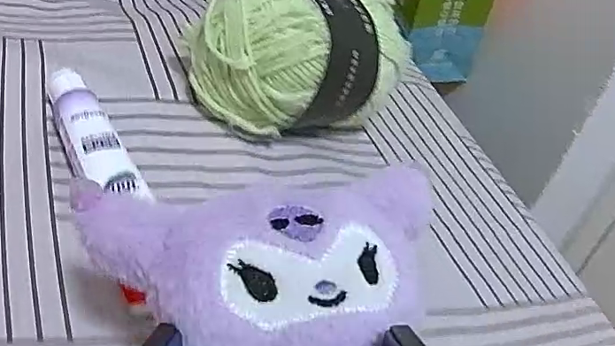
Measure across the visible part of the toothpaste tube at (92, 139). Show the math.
True span ~ 2.3 cm
Edges: (66, 155), (113, 128)
Apparent span = sqrt((113 - 66)**2 + (155 - 128)**2) = 54 px
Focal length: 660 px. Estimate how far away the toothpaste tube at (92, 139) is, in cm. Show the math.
Distance = focal length * true span / apparent span = 660 * 2.3 / 54 = 28.1 cm
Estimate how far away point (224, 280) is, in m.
0.160
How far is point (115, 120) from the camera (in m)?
0.305
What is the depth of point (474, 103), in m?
0.829
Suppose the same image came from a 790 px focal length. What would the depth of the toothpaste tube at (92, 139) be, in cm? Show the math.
Distance = focal length * true span / apparent span = 790 * 2.3 / 54 = 33.6 cm
